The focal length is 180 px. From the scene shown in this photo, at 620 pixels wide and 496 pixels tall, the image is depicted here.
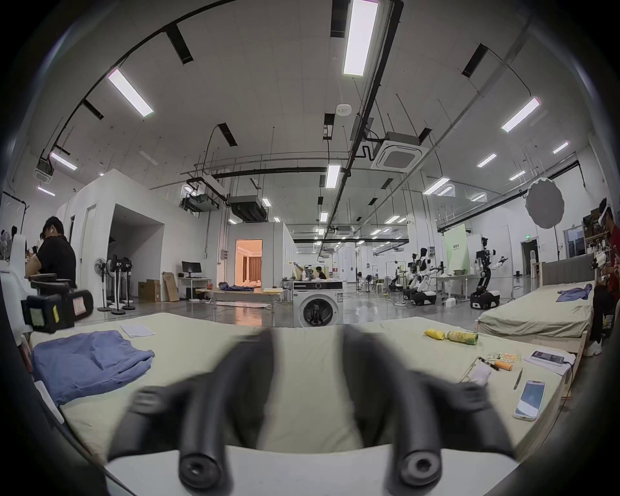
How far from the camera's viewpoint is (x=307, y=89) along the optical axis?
351.3 cm

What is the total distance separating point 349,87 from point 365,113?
1.72 metres

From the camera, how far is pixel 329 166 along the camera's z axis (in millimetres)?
4158

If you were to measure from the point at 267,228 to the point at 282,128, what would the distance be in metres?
3.90

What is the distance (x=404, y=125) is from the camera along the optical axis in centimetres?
444.2

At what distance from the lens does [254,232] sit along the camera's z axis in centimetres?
728.9

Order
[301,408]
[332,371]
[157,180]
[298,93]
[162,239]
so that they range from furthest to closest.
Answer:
1. [157,180]
2. [162,239]
3. [298,93]
4. [332,371]
5. [301,408]

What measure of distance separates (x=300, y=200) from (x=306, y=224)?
131.3 centimetres

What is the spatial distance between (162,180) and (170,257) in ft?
14.88

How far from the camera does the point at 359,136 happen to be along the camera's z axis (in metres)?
3.27

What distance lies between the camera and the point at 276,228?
7.39 meters

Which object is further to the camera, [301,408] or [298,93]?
[298,93]

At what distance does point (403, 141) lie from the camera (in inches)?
116.29

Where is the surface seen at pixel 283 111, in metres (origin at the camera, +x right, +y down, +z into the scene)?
(-0.762, -3.887, 4.262)

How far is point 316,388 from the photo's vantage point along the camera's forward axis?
0.44 meters

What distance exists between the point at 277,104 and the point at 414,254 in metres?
6.35

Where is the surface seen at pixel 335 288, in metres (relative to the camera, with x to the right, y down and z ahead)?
(0.289, 0.467, 2.113)

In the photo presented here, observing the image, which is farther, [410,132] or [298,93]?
[410,132]

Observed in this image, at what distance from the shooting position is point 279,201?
30.450 ft

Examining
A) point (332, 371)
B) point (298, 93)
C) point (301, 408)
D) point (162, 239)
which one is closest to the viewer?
point (301, 408)

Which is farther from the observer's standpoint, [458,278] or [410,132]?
[410,132]

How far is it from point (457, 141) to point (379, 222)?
5.63m

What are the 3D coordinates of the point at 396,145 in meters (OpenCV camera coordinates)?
(1.691, -2.028, 3.013)
